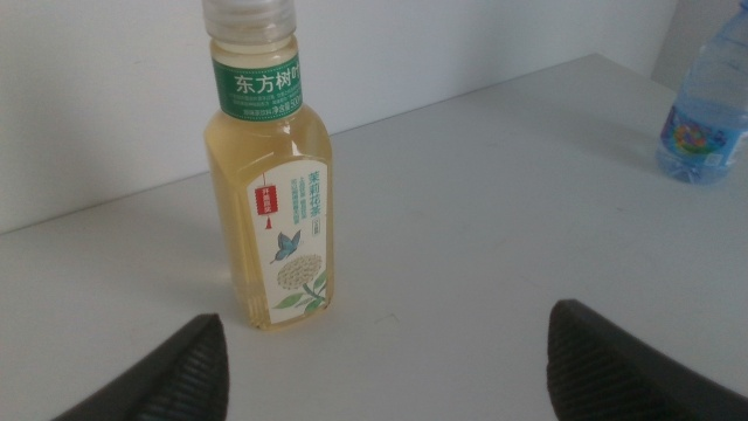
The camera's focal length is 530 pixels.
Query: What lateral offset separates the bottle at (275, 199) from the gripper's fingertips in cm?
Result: Left 5.6 centimetres
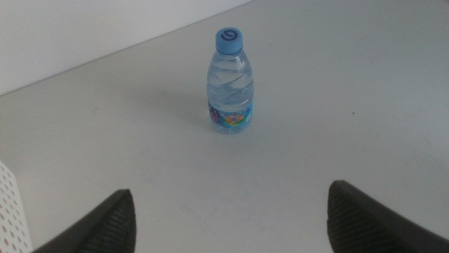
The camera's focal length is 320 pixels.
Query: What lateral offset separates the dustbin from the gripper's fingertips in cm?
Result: Left 26.9 centimetres
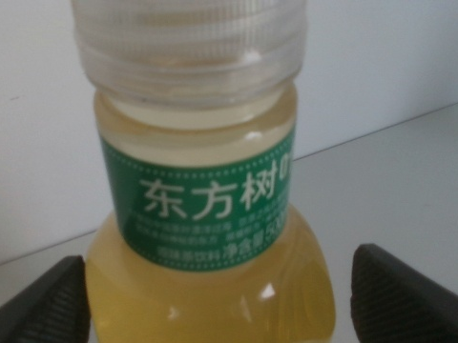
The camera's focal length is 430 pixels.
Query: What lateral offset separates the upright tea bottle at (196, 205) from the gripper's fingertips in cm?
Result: Left 1.5 centimetres
